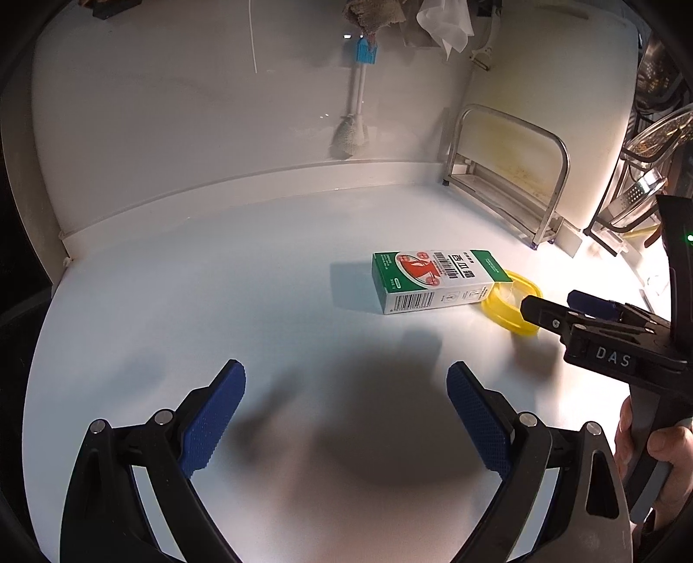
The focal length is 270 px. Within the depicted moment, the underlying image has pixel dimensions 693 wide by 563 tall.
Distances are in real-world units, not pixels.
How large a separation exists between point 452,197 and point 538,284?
21.9 cm

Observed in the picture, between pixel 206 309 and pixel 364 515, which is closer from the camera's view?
pixel 364 515

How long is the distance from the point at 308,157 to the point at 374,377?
308 millimetres

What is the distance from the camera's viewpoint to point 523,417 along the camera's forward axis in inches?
2.61

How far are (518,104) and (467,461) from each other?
449 millimetres

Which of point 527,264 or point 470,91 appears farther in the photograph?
point 470,91

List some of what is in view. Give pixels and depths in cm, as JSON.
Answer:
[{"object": "white counter", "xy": [217, 303], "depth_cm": 20.9}, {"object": "yellow plastic lid", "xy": [513, 305], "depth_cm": 21.7}]

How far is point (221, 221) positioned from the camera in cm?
30.6

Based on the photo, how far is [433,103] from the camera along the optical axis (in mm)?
347

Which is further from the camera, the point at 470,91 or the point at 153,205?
the point at 470,91

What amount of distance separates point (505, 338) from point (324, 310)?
0.159m

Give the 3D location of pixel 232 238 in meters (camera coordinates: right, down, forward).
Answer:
(-0.130, -0.058, 0.279)

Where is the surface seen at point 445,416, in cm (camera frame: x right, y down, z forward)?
(6.5, 8.4, 15.2)

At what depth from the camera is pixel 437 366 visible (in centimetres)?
18.1

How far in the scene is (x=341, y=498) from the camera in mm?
114

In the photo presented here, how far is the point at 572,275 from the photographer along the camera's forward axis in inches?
11.18

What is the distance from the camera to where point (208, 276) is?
23.1 cm

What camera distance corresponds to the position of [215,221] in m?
0.305
